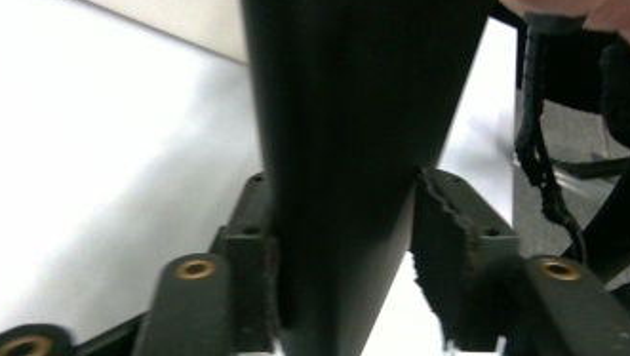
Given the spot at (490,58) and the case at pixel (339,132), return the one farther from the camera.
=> the spot at (490,58)
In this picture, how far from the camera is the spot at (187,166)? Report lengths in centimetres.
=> 23.3 cm
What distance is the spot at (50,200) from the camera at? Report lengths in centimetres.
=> 20.2 cm
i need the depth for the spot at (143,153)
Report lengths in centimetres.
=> 23.2 cm
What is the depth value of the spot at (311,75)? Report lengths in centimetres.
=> 6.0 cm
